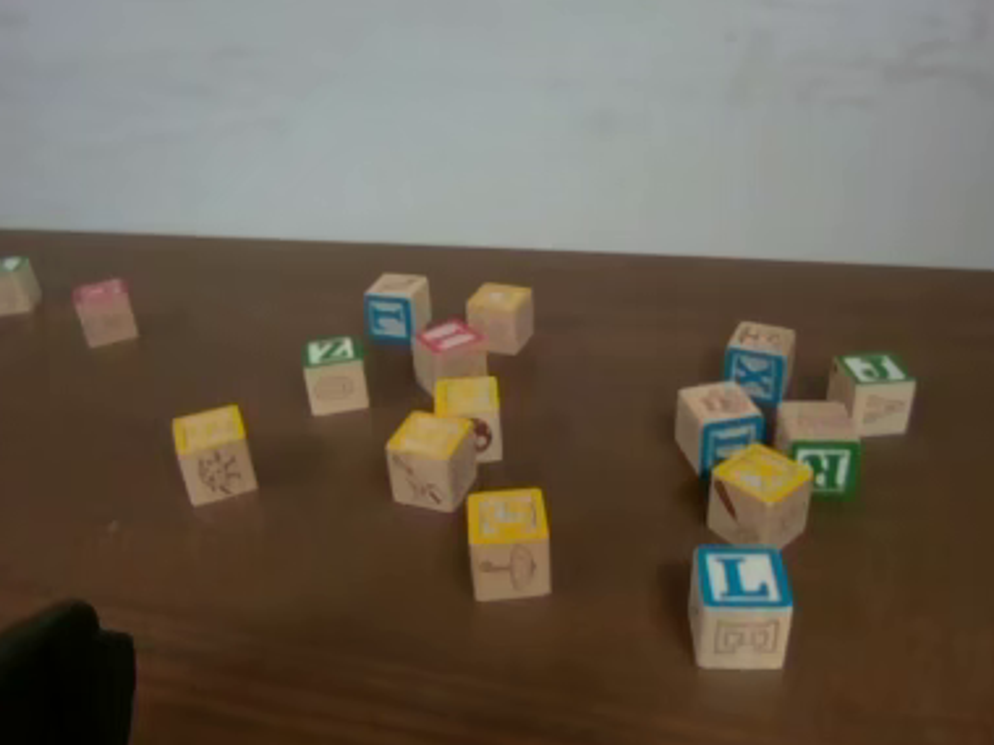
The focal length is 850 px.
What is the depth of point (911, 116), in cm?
55.0
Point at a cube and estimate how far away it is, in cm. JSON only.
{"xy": [430, 448], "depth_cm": 37.9}
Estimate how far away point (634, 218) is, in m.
0.625
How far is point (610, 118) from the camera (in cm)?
59.3
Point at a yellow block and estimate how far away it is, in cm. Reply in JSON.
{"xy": [506, 513], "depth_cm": 33.6}
